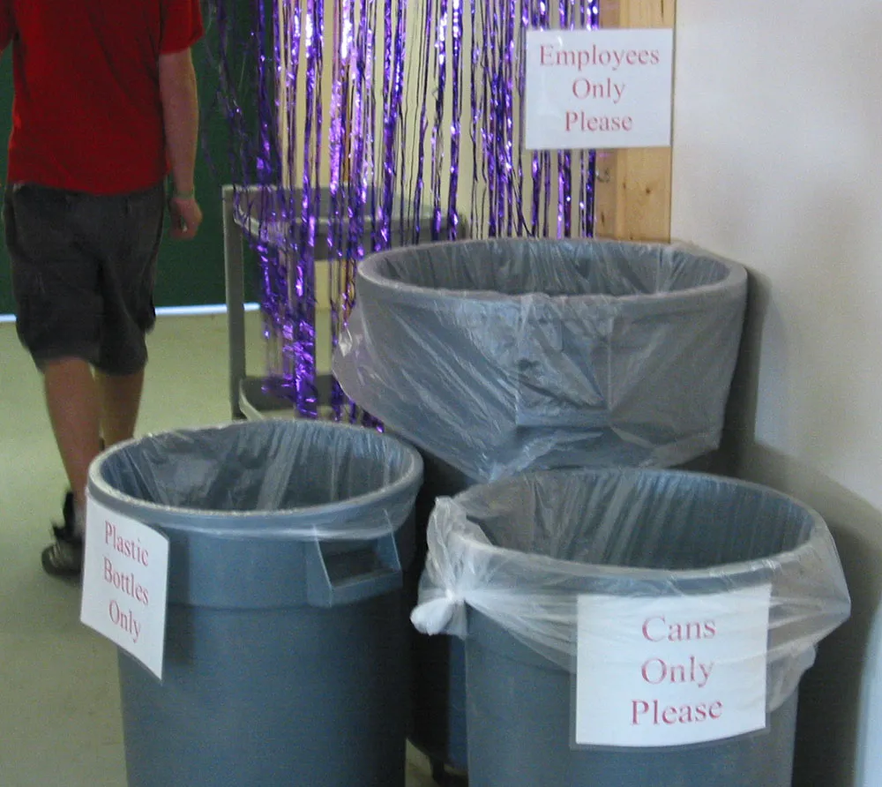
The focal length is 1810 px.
Find the true width of the white paper sign at pixel (670, 668). Measure in feet.
0.9

Find the true width of the gray trash can at pixel (536, 379). Measure in feet.
2.1

The gray trash can at pixel (536, 379) or the white paper sign at pixel (670, 668), which one's closer?
white paper sign

Whats the length of the gray trash can at pixel (536, 379)
Measure in feet.
2.9

